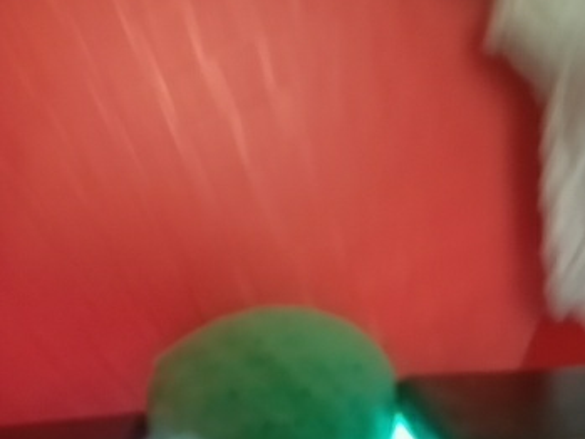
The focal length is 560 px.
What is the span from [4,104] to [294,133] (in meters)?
0.050

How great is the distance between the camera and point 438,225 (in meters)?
0.107

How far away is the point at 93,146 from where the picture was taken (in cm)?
9.4

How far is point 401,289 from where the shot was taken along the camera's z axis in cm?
10.7

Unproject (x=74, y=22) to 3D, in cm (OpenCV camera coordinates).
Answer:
(-3.7, -3.3, 9.3)

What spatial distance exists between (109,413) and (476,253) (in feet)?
0.248

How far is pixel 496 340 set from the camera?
0.110 m

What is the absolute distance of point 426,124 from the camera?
10.6 cm

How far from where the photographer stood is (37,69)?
0.302ft

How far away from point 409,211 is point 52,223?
65mm

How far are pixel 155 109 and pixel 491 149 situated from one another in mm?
64

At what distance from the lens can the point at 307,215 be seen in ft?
0.337

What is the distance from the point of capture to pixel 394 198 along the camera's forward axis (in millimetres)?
106

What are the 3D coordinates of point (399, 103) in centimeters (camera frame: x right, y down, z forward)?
(2.0, -2.2, 10.6)

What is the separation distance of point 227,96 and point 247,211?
21 millimetres

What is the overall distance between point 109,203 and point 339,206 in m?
0.041

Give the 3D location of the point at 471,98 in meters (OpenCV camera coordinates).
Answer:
(0.034, -0.023, 0.108)

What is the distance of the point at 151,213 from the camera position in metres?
0.097
